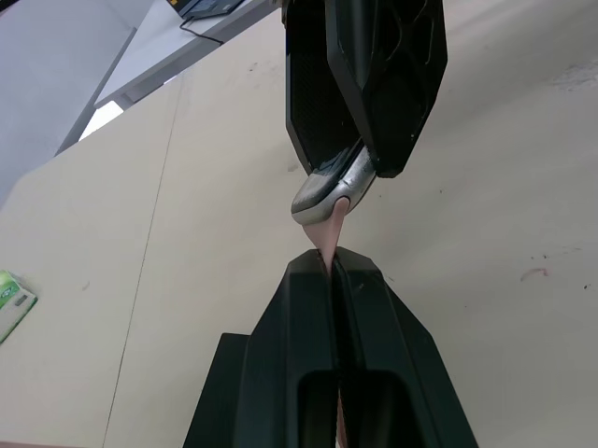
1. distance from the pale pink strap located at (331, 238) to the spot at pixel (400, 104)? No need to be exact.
~3 cm
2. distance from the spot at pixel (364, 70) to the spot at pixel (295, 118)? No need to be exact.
~4 cm
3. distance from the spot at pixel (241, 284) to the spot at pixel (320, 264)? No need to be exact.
~17 cm
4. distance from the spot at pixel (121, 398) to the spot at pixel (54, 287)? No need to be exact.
~20 cm
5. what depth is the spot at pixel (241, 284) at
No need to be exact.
~24 cm
